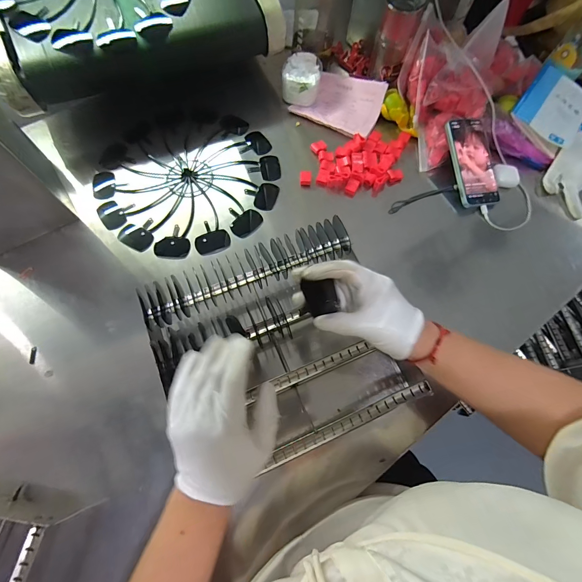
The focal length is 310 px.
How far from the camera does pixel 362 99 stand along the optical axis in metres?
0.631

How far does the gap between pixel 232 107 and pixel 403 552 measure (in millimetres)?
715

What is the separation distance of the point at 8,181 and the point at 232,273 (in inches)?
12.82

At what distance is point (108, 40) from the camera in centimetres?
49.7

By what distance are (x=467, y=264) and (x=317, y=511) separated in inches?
39.77

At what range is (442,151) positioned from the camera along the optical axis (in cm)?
56.2

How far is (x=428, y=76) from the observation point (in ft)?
1.864

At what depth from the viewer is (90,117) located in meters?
0.553

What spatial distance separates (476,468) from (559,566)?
39.6cm

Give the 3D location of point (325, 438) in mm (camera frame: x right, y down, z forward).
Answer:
(41, 174, 363)

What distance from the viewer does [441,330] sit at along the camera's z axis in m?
0.324

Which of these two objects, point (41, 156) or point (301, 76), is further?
point (301, 76)

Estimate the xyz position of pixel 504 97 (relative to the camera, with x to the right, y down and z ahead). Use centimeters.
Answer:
(43.1, -39.0, 62.1)

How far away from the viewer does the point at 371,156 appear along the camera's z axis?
58.3 cm

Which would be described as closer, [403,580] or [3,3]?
[403,580]

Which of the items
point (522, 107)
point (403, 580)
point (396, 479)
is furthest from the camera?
point (522, 107)

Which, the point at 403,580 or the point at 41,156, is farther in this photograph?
the point at 41,156

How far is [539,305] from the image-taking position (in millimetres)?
1010

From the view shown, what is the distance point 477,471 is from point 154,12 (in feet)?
3.096

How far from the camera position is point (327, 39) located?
2.107 feet

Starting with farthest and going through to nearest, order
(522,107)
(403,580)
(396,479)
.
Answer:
1. (522,107)
2. (396,479)
3. (403,580)

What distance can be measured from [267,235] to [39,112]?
17.08 inches

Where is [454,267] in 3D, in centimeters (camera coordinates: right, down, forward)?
(60.1, -8.6, 113.3)
